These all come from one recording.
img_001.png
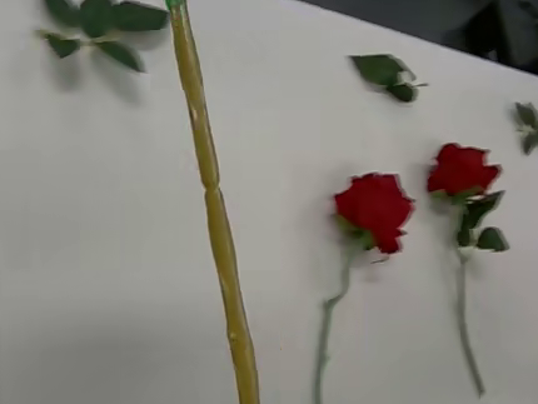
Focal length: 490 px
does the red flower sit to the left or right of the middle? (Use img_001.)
right
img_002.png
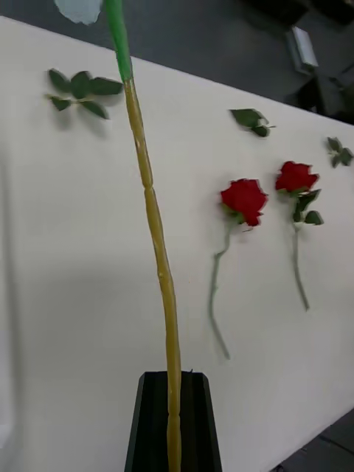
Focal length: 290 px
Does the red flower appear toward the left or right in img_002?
right
